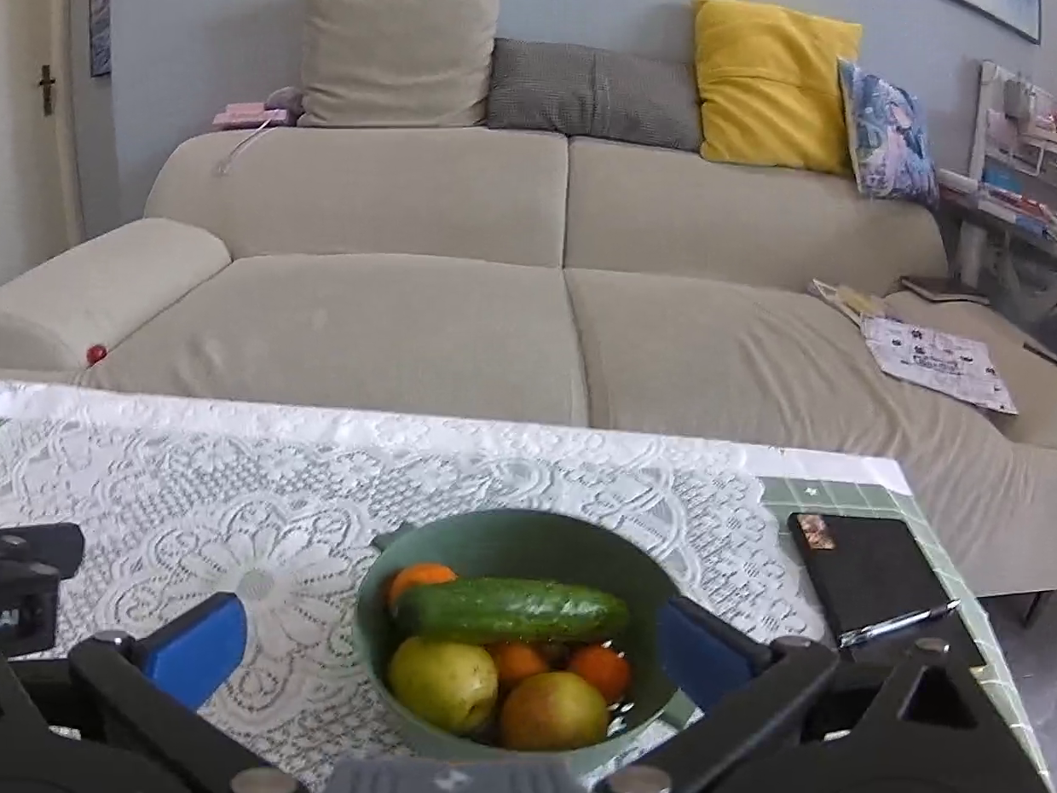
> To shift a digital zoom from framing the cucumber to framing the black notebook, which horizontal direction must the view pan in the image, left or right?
right
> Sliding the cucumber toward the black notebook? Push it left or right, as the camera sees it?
right
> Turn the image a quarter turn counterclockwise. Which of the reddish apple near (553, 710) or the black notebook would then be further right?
the reddish apple
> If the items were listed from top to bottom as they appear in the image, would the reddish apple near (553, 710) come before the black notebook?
no
